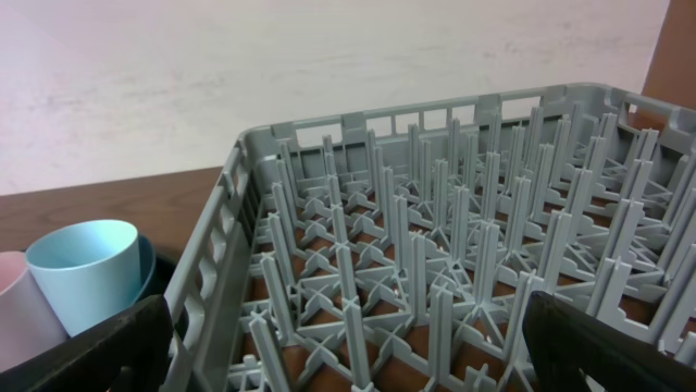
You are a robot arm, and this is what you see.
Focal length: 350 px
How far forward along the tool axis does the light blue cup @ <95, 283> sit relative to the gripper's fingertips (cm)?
14.0 centimeters.
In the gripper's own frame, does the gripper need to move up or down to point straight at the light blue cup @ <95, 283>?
Down.
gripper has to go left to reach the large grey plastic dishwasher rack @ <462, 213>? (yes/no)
No.
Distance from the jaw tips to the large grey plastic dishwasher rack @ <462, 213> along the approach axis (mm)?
212 millimeters.
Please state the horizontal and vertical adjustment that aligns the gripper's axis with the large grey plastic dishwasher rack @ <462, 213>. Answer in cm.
10.5 centimeters right and 7.7 centimeters down.
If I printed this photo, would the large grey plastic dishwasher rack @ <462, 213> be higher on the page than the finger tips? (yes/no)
Yes.
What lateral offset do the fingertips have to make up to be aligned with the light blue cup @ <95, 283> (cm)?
19.0 centimeters left.
